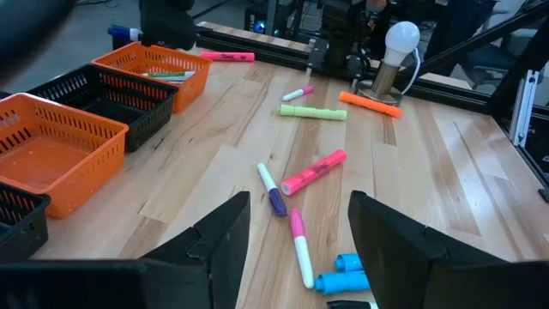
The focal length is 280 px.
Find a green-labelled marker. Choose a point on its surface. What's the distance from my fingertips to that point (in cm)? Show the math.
Where the fingertips would meet: pixel (302, 205), depth ≈ 11.0 cm
Green-labelled marker: pixel (286, 111), depth ≈ 48.3 cm
Ahead = object depth − fingertip depth = 48.3 − 11.0 = 37.3 cm
Right of the fingertips ≈ 0.8 cm
Down from the fingertips ≈ -9.9 cm
Straight-line distance = √(ahead² + right² + down²) = √(37.3² + 0.8² + (-9.9)²) = 38.6 cm
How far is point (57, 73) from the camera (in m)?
2.114
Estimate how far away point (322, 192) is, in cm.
35.8
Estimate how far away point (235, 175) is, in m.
0.359
